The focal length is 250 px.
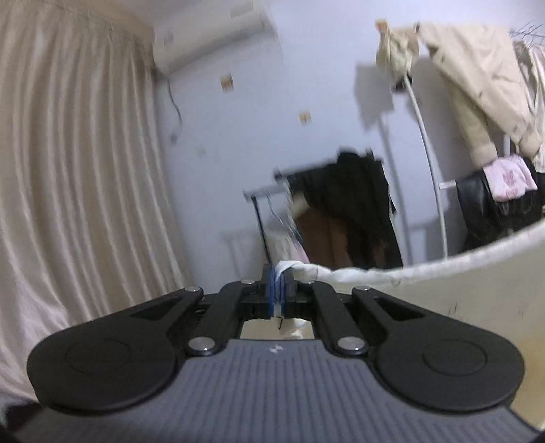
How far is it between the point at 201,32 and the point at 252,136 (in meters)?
0.803

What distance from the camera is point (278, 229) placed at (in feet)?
3.812

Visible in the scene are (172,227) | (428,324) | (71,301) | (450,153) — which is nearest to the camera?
(428,324)

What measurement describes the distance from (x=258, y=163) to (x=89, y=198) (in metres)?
0.919

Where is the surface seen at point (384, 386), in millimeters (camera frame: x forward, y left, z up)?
(45, -25, -38)

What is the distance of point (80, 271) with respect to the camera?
2.628ft

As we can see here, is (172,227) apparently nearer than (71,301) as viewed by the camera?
No

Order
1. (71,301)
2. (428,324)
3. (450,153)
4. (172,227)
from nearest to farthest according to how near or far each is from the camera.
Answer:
(428,324), (71,301), (450,153), (172,227)

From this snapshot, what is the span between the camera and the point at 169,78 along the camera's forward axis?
1.473 meters

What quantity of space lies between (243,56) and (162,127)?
713 mm

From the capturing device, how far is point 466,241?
96.3 centimetres

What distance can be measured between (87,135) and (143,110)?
1.685 feet

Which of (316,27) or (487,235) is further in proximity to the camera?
(316,27)

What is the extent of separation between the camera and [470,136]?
2.838ft

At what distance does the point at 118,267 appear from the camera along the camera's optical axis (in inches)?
41.12

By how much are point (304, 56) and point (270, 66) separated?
203 millimetres

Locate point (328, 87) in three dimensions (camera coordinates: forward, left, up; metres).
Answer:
(1.242, -0.289, 0.724)

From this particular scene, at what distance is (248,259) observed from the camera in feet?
5.005

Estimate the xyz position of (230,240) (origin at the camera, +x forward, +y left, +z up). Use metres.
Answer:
(1.536, 0.277, -0.128)

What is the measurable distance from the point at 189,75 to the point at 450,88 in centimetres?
152.9

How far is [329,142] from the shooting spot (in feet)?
4.254

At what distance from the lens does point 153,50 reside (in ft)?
4.406

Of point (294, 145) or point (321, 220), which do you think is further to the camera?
point (294, 145)
